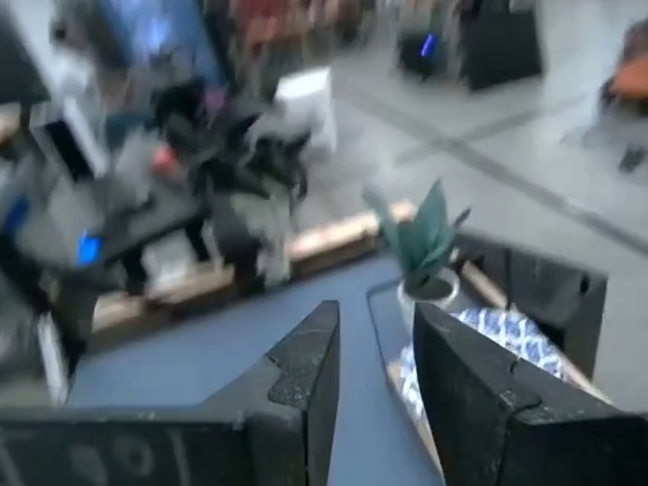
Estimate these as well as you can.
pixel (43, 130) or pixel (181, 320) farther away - Pixel (43, 130)
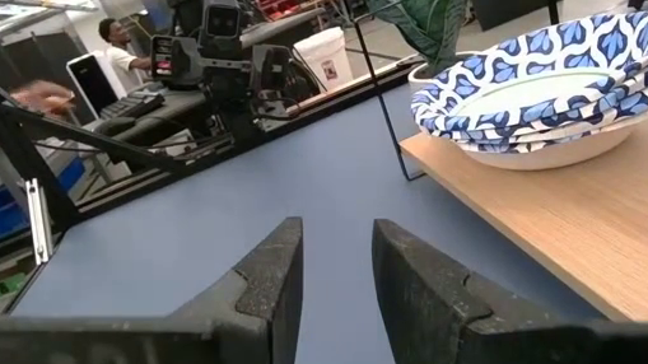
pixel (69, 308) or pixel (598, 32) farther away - Pixel (69, 308)
